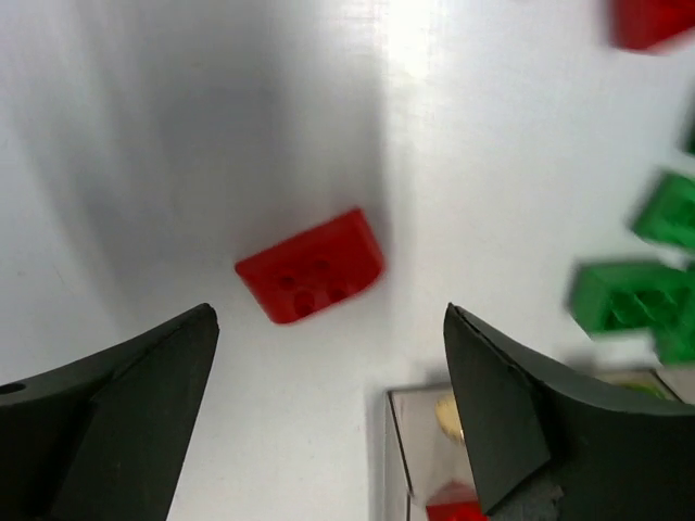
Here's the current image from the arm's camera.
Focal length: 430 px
required jaw opening for the loose red brick ... 35 millimetres
the loose red brick depth ... 180 millimetres
length estimate for the loose red brick ... 59 millimetres
